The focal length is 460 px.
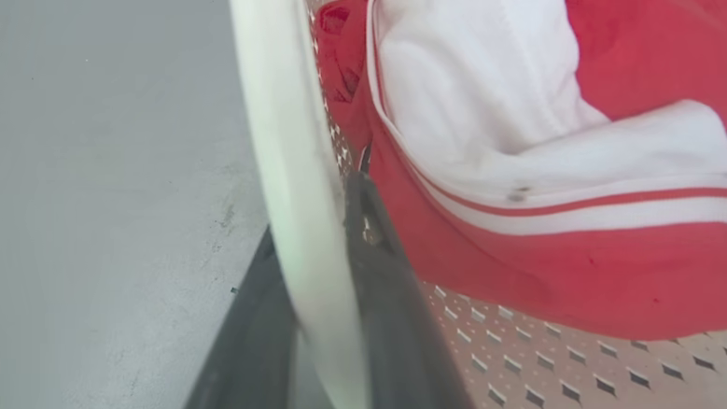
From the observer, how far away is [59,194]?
383 millimetres

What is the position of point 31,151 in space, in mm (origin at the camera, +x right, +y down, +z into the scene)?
(-290, -45, 379)

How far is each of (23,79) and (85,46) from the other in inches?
2.43

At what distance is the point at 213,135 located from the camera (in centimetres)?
38.8

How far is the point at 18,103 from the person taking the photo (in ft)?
1.23

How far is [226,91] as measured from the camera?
0.39 metres

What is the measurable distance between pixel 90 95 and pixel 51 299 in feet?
0.59

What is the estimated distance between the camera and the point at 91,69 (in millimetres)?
378

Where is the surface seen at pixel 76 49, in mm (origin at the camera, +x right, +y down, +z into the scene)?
(-251, -136, 375)

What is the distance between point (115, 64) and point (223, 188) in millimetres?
144

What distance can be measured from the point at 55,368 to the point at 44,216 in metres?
0.13

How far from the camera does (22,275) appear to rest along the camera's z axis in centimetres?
38.8

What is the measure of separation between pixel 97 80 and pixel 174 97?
69 millimetres

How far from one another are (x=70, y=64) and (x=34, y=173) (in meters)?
0.10

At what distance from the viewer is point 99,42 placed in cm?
37.6

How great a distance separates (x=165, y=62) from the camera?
15.04 inches

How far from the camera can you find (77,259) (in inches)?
15.31

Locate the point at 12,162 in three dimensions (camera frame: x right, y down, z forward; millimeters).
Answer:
(-307, -35, 379)
